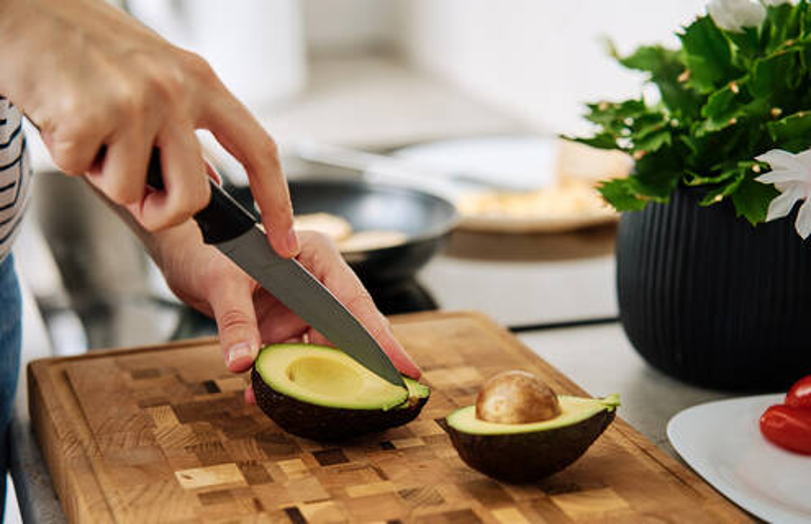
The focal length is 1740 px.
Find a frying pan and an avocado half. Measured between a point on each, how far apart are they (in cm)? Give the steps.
Frying pan: pixel (377, 216), depth ≈ 152.2 cm
Avocado half: pixel (330, 393), depth ≈ 104.4 cm
Difference across the image ≈ 12.0 cm
Depth difference = 152.2 - 104.4 = 47.8 cm
Distance = √(difference across the image² + depth difference²) = √(12.0² + 47.8²) = 49.3 cm
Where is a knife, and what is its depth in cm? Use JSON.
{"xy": [284, 277], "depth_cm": 105.8}
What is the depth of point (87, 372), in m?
1.146
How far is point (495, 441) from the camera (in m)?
0.950
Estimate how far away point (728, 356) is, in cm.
113.3
